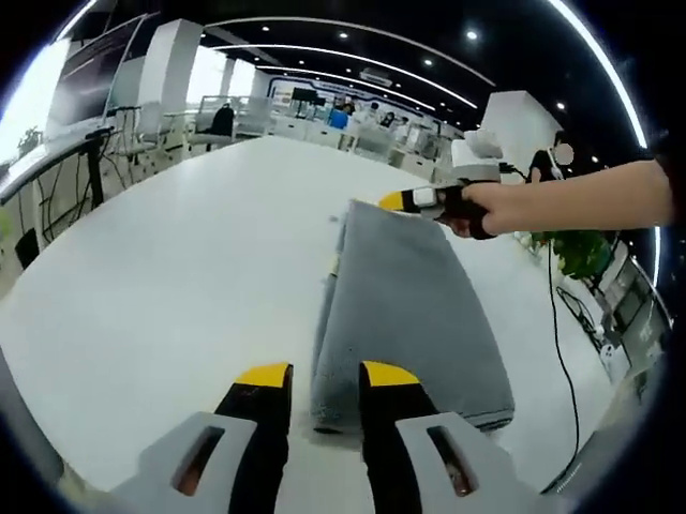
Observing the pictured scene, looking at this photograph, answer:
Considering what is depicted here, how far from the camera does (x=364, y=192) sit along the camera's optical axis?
1.666ft

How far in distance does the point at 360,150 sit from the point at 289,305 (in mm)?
2665

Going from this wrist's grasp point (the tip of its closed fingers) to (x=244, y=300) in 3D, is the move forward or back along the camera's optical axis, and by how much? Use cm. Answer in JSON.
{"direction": "forward", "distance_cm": 5.6}

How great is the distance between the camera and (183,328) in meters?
0.139

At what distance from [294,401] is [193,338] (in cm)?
8.4

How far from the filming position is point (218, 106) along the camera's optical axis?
201.4cm

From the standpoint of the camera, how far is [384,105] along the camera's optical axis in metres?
5.012

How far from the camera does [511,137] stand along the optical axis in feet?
6.799

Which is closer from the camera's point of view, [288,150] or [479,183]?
[479,183]

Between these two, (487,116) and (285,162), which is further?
(487,116)

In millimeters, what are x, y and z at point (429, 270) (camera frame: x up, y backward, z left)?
(-11, -260, -115)

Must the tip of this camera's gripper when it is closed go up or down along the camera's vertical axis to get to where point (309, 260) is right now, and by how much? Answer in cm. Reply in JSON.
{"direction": "up", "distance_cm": 5.1}

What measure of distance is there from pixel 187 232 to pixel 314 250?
15.7cm

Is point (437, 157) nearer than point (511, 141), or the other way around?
point (511, 141)

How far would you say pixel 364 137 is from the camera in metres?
2.402

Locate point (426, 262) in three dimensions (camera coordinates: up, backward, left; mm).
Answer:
(-2, -277, -117)

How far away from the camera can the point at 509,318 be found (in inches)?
10.34

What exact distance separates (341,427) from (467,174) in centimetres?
29.4

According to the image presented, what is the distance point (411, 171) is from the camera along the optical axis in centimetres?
252.0

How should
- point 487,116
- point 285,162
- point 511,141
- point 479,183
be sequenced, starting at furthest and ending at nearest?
1. point 487,116
2. point 511,141
3. point 285,162
4. point 479,183

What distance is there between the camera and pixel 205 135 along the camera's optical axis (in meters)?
1.908

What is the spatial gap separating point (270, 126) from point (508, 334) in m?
2.893

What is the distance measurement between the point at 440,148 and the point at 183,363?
3983 mm

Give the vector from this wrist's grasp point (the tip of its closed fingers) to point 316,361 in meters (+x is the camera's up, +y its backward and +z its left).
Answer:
(-0.022, -0.030, 0.011)

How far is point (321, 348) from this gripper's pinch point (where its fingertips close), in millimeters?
43

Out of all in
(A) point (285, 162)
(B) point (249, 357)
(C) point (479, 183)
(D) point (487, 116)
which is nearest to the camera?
(B) point (249, 357)

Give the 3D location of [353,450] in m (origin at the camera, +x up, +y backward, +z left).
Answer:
(-0.118, -0.105, -0.011)
